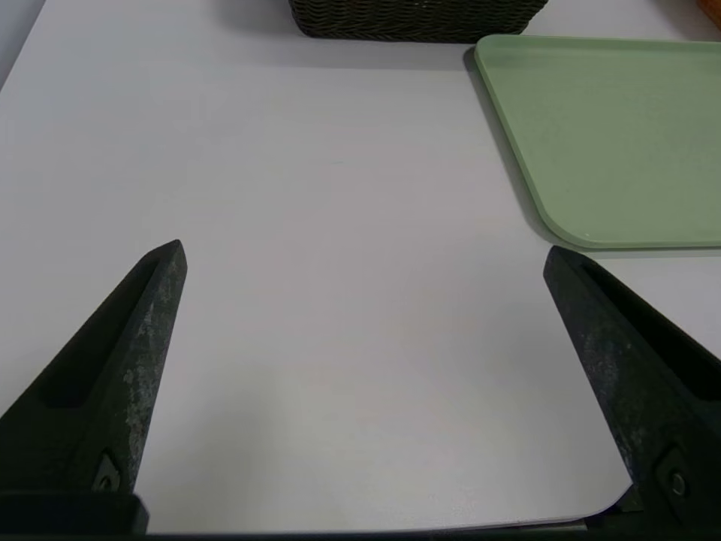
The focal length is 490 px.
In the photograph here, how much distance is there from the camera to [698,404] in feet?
0.25

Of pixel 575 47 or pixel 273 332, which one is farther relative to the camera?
pixel 575 47

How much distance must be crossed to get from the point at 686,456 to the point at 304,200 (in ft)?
0.99

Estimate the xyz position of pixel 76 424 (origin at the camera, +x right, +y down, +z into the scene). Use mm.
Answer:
(-41, 22, 68)

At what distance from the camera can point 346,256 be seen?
33.0cm

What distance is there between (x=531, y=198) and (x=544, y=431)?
184 millimetres

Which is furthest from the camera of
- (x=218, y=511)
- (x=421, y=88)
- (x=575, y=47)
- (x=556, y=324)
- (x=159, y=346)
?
(x=575, y=47)

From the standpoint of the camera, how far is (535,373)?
0.974 feet

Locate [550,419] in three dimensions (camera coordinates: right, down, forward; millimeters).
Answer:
(108, 85, 281)

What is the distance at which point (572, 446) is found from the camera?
27.3 centimetres

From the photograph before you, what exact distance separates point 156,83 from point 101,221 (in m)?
0.16

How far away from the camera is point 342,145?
39.4 cm

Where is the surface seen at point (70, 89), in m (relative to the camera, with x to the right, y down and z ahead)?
(-0.248, -0.154, 0.396)

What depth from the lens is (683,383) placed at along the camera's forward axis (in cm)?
8.5

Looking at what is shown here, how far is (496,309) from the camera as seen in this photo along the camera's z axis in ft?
1.05

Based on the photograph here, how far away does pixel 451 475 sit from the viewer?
0.26 metres

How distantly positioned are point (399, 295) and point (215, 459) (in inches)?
5.82

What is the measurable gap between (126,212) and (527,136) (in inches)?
12.95

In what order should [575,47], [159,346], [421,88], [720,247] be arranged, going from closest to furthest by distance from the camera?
1. [159,346]
2. [720,247]
3. [421,88]
4. [575,47]

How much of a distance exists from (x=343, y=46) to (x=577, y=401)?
0.38 metres

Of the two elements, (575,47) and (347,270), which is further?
(575,47)

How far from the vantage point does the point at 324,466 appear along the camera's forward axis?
250 millimetres
